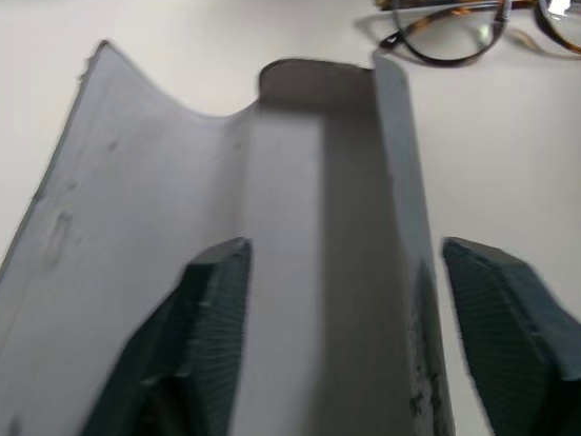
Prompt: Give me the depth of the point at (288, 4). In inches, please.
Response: 8.3 in

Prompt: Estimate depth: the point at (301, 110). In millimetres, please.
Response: 171 mm

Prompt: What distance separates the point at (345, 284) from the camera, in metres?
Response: 0.130 m

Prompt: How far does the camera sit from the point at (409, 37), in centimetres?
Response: 19.0 cm

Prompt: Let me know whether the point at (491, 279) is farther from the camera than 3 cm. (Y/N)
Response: Y

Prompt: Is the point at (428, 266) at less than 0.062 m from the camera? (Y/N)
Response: N

